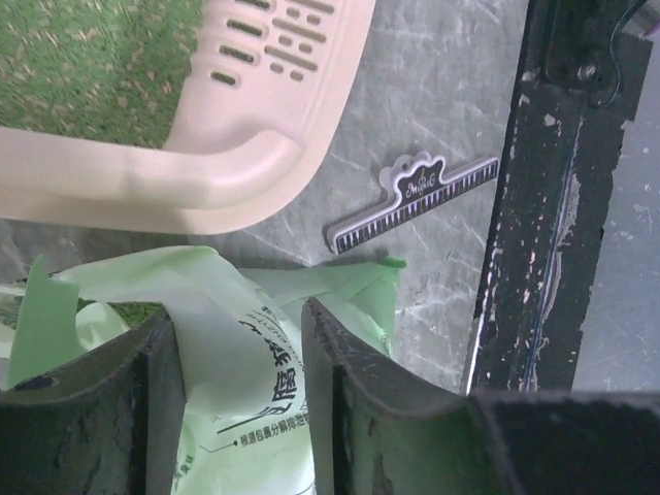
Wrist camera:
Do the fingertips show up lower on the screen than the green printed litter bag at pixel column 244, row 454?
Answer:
no
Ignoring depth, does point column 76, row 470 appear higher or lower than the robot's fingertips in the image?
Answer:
lower
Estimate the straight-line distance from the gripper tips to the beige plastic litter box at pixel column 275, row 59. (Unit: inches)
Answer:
4.5 inches
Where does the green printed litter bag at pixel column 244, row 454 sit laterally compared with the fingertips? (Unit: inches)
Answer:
left by 0.1 inches
